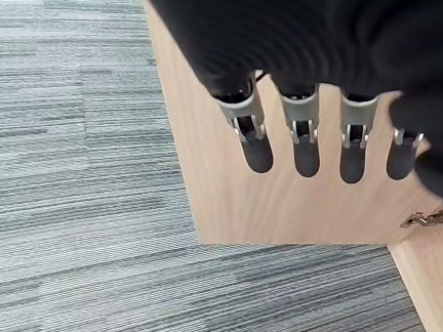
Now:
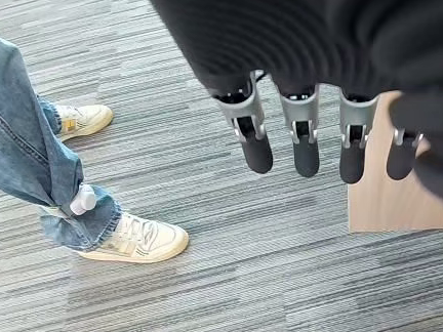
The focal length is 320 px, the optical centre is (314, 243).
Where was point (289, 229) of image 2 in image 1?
[124, 235]
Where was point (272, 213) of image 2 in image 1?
[100, 214]
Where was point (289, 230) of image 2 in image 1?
[124, 236]
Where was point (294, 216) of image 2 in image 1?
[132, 220]
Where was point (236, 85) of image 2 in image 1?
on the gripper
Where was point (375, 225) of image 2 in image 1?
[231, 236]
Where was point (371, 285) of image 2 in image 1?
[225, 303]
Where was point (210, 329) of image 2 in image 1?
out of view
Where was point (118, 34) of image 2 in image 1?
out of view
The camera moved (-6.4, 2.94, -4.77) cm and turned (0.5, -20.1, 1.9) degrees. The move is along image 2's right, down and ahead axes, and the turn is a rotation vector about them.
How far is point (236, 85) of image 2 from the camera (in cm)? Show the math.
Match in image 1: it moves with the camera, so can't triangulate
Depth ≈ 9.9 cm
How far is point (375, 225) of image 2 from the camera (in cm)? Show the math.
Match in image 1: (231, 236)
Lens distortion: small
With the camera's turn undone = (231, 236) rotated by (-0.5, 20.1, -1.9) degrees = (345, 240)
Parallax in x = 345 − 375 = -30 px
Pixels from centre = 345 − 314 = 31 px
Depth = (focal length × move right − pixels from centre × move ahead) ÷ parallax = (320 × (-6.4) − 31 × (-4.77)) ÷ (-30) = (-2048 − (-147.87)) ÷ (-30) = -1900.13 ÷ (-30) = 63.3 cm
